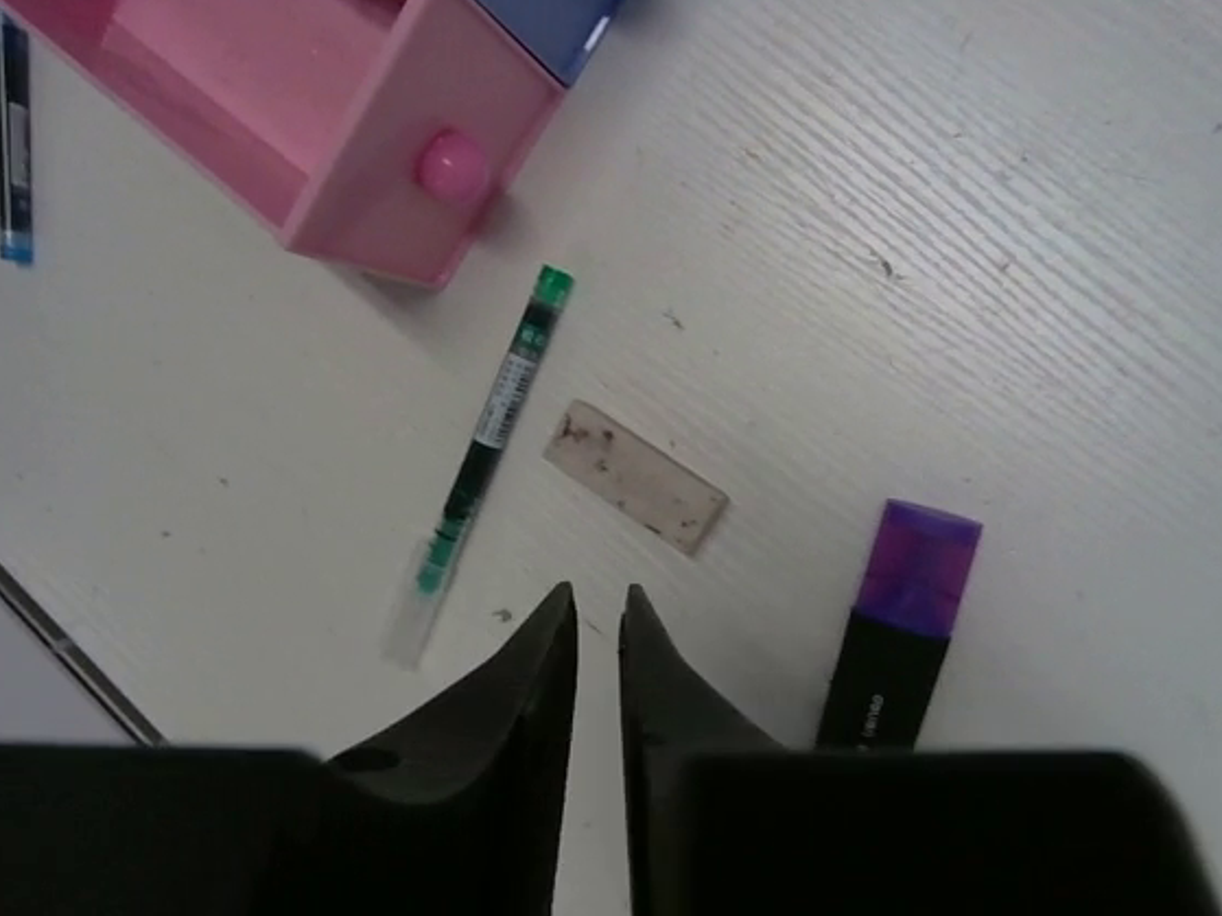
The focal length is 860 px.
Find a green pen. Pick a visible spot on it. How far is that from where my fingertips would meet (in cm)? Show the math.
Where the fingertips would meet: at (598, 604), depth ≈ 14.9 cm
Green pen: at (438, 556), depth ≈ 28.0 cm
Ahead = object depth − fingertip depth = 28.0 − 14.9 = 13.1 cm
Right of the fingertips ≈ -5.8 cm
Down from the fingertips ≈ -0.1 cm
Total distance = √(ahead² + right² + down²) = √(13.1² + (-5.8)² + (-0.1)²) = 14.3 cm
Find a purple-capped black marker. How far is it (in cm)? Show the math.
Pixel: (899, 632)
Edges: (849, 620), (947, 648)
Size in the image = √((947 − 849)² + (648 − 620)²) = 102 px
True size ≈ 2.7 cm
Distance = focal length × true size / size in the image = 860 × 2.7 / 102 = 22.8 cm
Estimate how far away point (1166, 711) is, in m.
0.225
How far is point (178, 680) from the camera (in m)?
0.328
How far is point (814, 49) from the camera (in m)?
0.237
